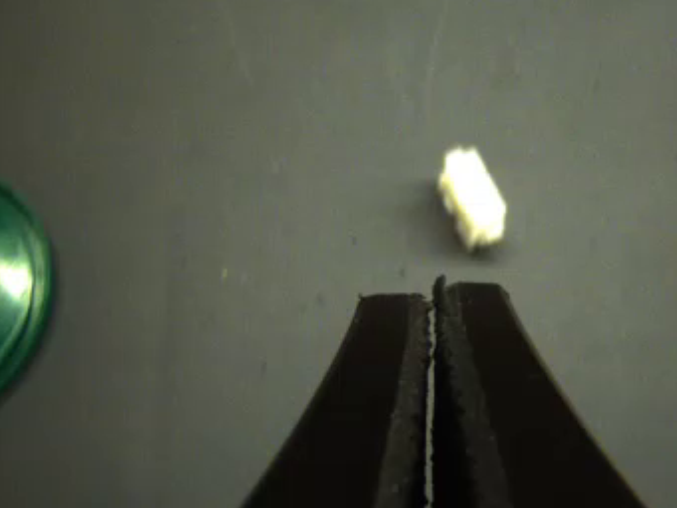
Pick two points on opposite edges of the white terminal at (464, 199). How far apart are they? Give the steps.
Real size ≈ 1.5 cm
Edges: (446, 209), (494, 185)
Size in the image = sqrt((494 - 446)^2 + (209 - 185)^2) = 54 px
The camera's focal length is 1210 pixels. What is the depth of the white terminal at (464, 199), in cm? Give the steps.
Depth = focal length * real size / size in the image = 1210 * 1.5 / 54 = 33.6 cm
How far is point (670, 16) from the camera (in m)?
0.364
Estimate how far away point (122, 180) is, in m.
0.328
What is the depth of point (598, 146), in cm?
34.2
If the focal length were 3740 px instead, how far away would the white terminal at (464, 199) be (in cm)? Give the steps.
Depth = focal length * real size / size in the image = 3740 * 1.5 / 54 = 103.9 cm
